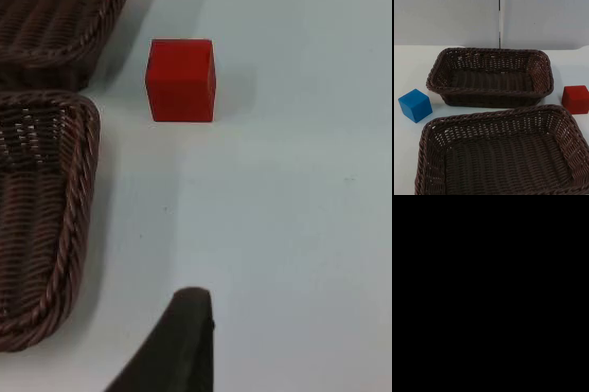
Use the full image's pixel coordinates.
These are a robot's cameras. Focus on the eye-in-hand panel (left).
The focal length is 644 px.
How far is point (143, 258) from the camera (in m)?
0.451
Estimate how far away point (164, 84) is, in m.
0.499
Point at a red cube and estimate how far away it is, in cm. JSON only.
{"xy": [180, 78], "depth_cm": 49.6}
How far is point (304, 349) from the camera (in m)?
0.402
